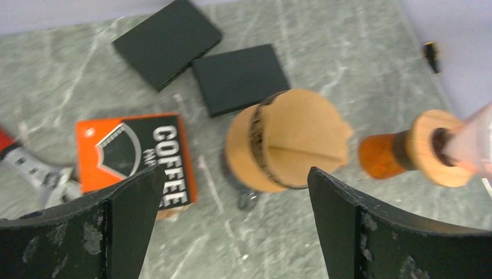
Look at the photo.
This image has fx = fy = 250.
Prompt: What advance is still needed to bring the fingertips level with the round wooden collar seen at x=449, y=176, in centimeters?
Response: 11.1 centimeters

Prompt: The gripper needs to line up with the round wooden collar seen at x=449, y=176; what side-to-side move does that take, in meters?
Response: right: 0.305 meters

